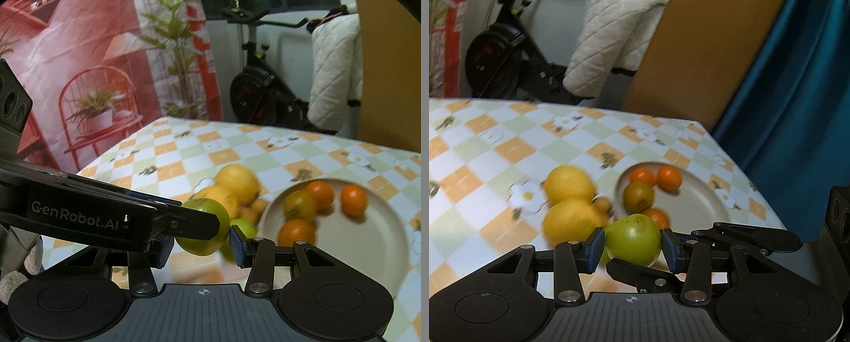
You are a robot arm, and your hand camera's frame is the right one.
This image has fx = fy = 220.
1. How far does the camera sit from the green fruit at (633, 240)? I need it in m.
About 0.140 meters.
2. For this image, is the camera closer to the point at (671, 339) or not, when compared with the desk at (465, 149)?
yes
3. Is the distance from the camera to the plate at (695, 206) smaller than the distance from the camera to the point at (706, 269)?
no
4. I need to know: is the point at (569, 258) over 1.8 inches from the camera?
yes
